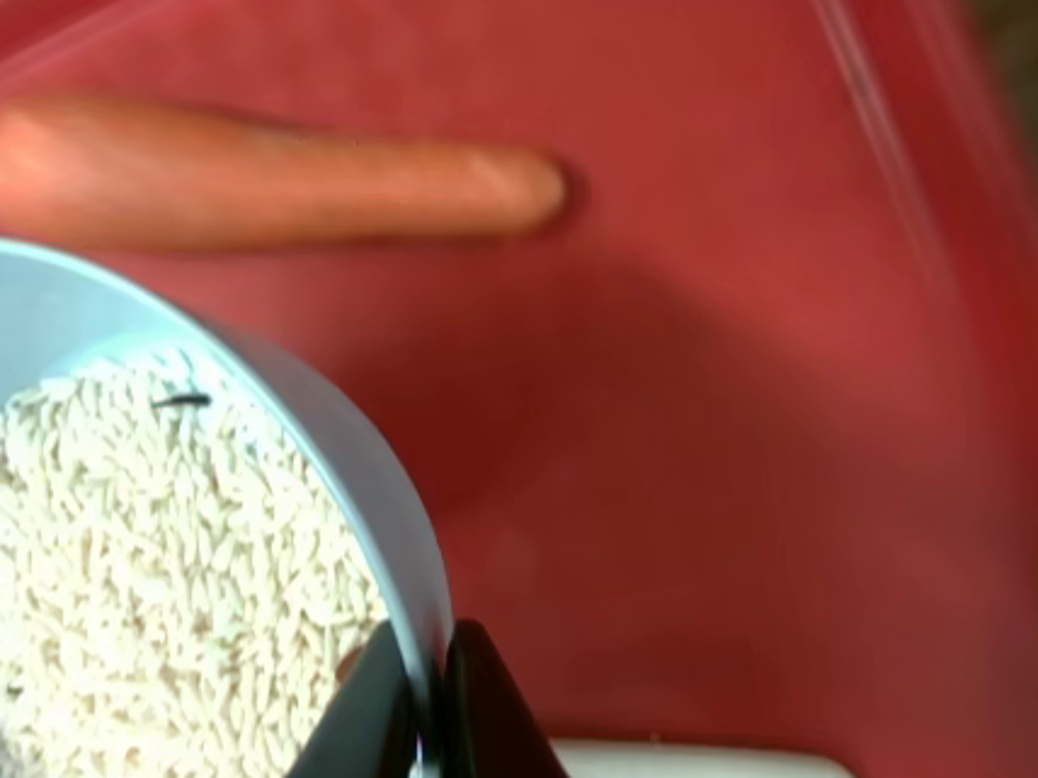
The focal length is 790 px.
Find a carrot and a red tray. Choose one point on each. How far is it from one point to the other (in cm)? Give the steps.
Carrot: at (93, 170), depth ≈ 16.7 cm
Red tray: at (745, 403), depth ≈ 17.6 cm
Difference in the image plane ≈ 15.1 cm
Depth difference = 17.6 - 16.7 = 0.9 cm
Straight-line distance = sqrt(difference in the image plane^2 + depth difference^2) = sqrt(15.1^2 + 0.9^2) = 15.1 cm
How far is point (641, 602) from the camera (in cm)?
18.0
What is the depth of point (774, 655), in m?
0.175
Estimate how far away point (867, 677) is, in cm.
17.2
